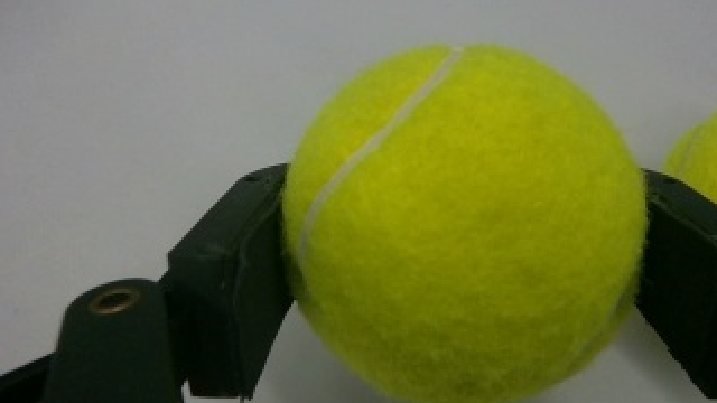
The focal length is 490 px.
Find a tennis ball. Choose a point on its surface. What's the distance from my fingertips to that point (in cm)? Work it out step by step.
Where the fingertips would meet: pixel (452, 195), depth ≈ 11.2 cm
Tennis ball: pixel (464, 193), depth ≈ 6.8 cm
Ahead = object depth - fingertip depth = 6.8 - 11.2 = -4.4 cm
Right of the fingertips ≈ -0.2 cm
Down from the fingertips ≈ -0.3 cm
Straight-line distance = √(ahead² + right² + down²) = √((-4.4)² + (-0.2)² + (-0.3)²) = 4.4 cm
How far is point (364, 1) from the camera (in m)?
0.205
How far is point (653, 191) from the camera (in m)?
0.088
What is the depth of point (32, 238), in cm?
14.9
